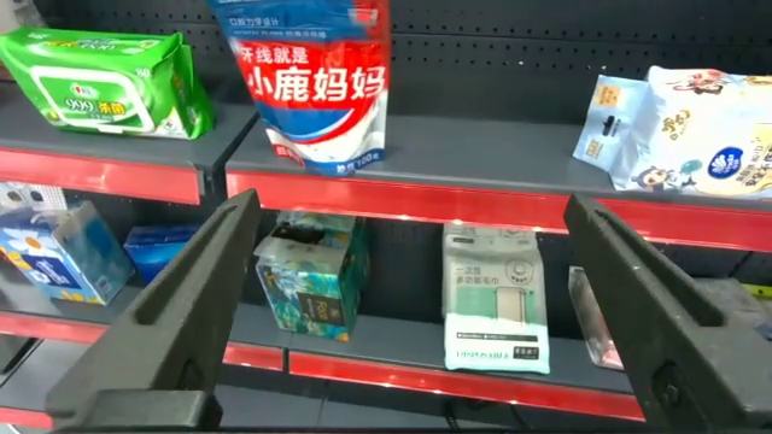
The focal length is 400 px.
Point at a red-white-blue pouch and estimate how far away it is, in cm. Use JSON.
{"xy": [314, 91], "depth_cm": 37.4}
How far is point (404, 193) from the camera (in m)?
0.421
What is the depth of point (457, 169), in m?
0.430
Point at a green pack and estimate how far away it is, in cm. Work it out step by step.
Position in the image: (103, 84)
Endpoints: (104, 133), (108, 33)
Size in pixels = √((108 - 104)² + (133 - 33)²) = 100 px
Real size ≈ 11.3 cm
Distance = focal length · real size / size in pixels = 400 · 11.3 / 100 = 45.2 cm
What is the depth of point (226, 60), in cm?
66.4
